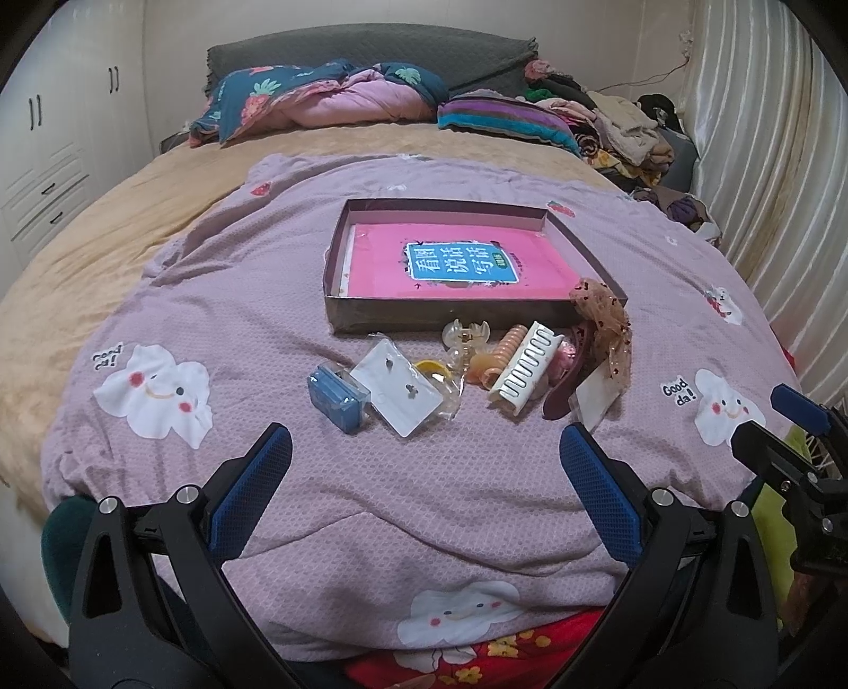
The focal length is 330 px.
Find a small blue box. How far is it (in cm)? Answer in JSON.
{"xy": [339, 398], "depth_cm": 21.0}
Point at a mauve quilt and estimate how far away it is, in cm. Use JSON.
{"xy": [457, 534], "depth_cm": 17.1}
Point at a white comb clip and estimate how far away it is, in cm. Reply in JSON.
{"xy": [525, 369], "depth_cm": 23.4}
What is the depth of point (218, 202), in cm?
51.4
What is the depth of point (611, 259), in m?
0.43
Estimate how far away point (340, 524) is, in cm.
17.2
